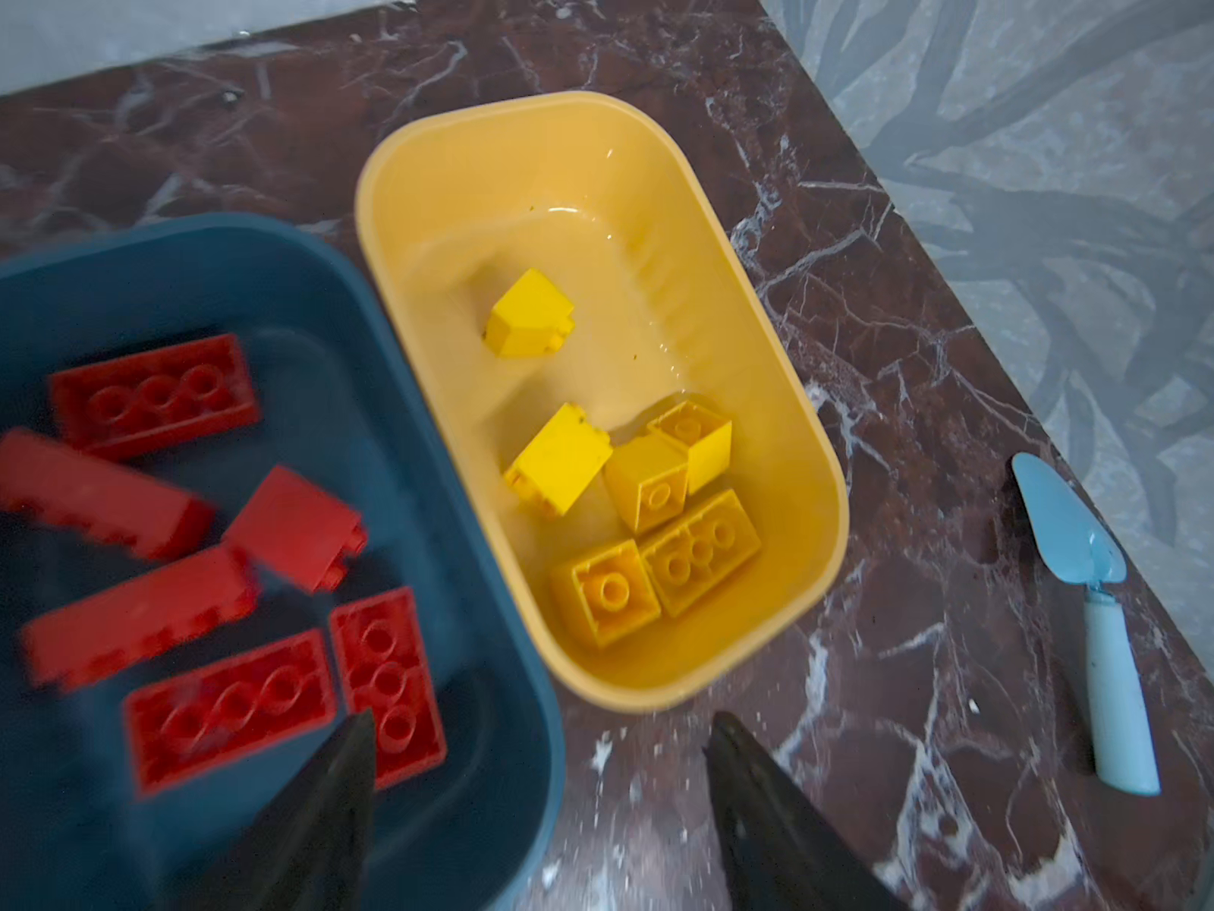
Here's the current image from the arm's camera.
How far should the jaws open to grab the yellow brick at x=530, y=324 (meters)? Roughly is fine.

~0.04 m

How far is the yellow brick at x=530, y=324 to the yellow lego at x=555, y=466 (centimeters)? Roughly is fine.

~7 cm

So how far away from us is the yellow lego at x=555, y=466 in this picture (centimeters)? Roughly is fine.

~23 cm

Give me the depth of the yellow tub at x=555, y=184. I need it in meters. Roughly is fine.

~0.29 m

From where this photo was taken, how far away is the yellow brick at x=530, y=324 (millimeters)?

~246 mm

